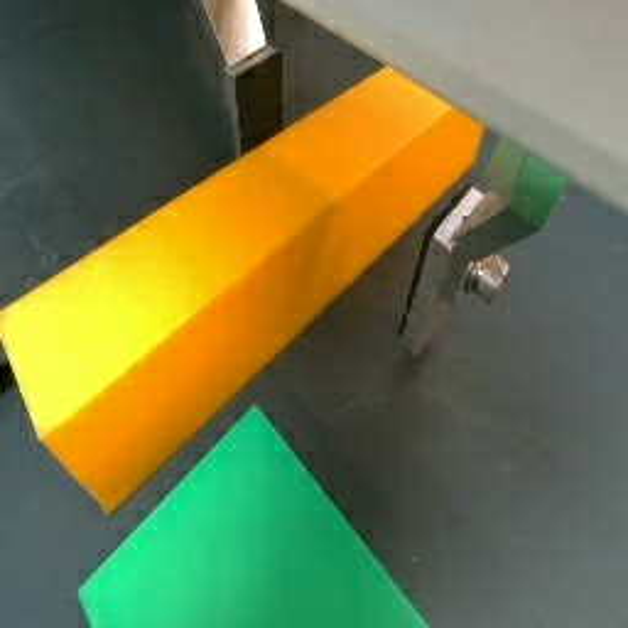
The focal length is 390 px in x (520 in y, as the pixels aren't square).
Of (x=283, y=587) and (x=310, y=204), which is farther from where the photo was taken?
(x=310, y=204)

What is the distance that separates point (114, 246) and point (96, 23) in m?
0.077

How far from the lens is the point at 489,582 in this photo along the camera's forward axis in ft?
0.332

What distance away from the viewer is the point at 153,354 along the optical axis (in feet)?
0.318

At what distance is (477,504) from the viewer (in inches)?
4.40

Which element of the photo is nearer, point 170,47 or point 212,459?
point 212,459

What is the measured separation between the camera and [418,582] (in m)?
0.101

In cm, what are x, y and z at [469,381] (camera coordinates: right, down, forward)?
(5.7, 1.7, 13.3)

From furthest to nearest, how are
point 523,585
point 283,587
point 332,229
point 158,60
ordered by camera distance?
point 158,60 > point 332,229 > point 523,585 > point 283,587

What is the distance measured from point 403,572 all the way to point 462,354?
6.3 cm

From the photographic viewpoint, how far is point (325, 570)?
7.5 centimetres

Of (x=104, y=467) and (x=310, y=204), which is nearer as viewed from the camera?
(x=104, y=467)

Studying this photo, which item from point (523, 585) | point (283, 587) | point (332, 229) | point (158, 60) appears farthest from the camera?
point (158, 60)

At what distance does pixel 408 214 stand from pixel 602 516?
0.345ft

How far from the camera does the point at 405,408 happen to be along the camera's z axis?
0.420 ft

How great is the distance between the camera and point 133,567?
0.076 m

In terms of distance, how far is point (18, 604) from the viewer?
0.100 meters

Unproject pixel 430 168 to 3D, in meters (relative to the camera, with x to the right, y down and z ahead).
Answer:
(0.053, -0.048, 0.164)

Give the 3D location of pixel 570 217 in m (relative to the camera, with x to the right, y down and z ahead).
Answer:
(0.123, -0.035, 0.177)

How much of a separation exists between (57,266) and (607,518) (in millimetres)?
186

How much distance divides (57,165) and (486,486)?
16.5cm

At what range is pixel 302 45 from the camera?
190 millimetres

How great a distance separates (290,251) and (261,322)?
0.065ft
